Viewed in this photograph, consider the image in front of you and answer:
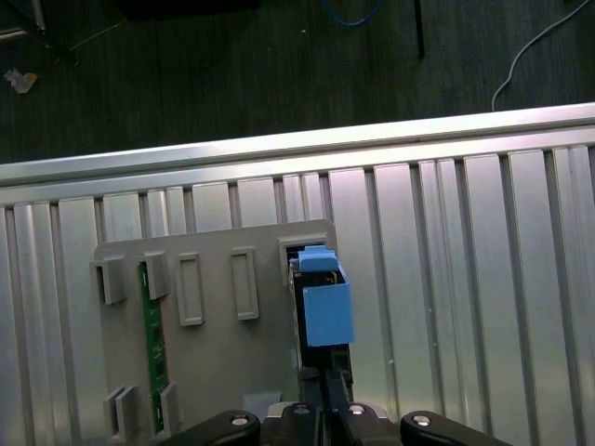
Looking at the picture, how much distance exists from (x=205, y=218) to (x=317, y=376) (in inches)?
7.88

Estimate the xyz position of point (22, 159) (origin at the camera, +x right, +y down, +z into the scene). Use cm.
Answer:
(-86.7, -21.5, 114.6)

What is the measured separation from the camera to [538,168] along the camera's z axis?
1.052ft

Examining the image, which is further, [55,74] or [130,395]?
[55,74]

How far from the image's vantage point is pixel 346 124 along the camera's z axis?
115.1cm

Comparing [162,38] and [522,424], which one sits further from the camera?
[162,38]

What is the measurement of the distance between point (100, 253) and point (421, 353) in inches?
11.39

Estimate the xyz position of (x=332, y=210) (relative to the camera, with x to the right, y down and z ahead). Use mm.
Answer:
(30, -15, 320)

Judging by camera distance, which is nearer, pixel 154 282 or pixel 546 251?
pixel 154 282

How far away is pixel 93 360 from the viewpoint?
0.32m

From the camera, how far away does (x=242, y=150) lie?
32.0cm

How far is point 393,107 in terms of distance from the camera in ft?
3.79

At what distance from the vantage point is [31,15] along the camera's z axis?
1.05 metres

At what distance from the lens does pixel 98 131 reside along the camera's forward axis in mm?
1141

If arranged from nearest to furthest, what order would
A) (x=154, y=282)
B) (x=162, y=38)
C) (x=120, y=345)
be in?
(x=154, y=282) < (x=120, y=345) < (x=162, y=38)

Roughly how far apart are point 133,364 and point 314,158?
0.23m

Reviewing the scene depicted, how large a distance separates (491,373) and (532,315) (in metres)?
0.06

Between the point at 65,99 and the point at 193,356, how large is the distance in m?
1.17

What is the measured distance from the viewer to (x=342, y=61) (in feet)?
3.80

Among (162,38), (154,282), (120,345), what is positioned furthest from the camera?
(162,38)

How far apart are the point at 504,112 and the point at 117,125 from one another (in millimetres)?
1130

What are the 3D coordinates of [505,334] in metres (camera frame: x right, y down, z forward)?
(0.181, 0.094, 0.318)

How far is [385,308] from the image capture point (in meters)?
0.32
